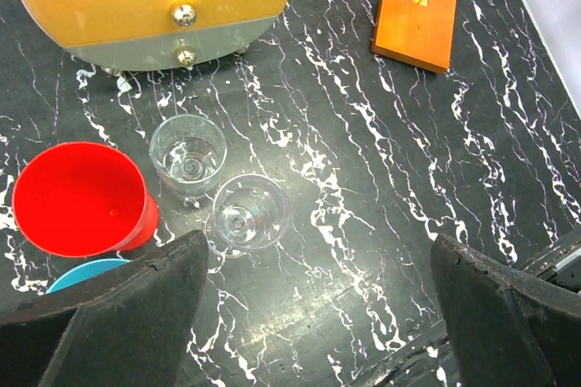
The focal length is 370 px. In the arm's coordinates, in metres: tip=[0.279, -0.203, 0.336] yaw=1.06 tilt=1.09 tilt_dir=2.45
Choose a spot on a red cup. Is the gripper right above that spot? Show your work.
Red cup: at (83, 204)
Spot straight below the gripper: (236, 256)
Error right in the image ~ -0.145 m
Error up in the image ~ 0.042 m
Image right, in the arm's axes = (cos(yaw), sin(yaw)) = (cos(1.06), sin(1.06)) = (0.489, 0.872)
Image up, in the arm's axes = (-sin(yaw), cos(yaw)) = (-0.872, 0.489)
Move = error right * image right + error up * image up = -0.145 * (0.489, 0.872) + 0.042 * (-0.872, 0.489) = (-0.108, -0.106) m
New position = tip + move = (0.279, -0.203) + (-0.108, -0.106) = (0.171, -0.309) m
Distance to move = sqrt((-0.108)**2 + (-0.106)**2) = 0.151 m
Lined up (within 0.02 m)? 0.151 >= 0.02, so no
